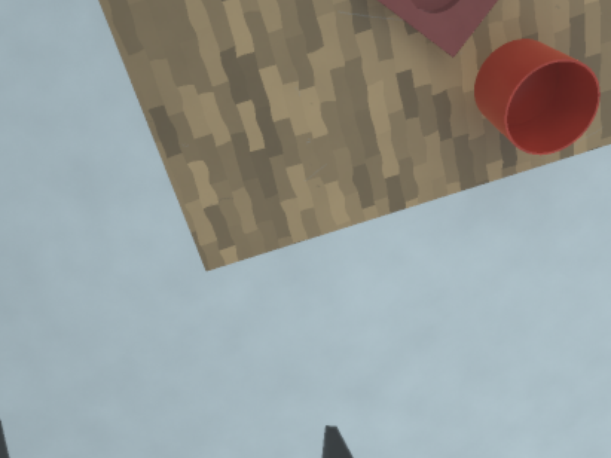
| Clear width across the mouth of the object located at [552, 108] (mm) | 56 mm |
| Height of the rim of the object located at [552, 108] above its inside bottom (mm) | 44 mm |
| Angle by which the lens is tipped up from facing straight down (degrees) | 31° |
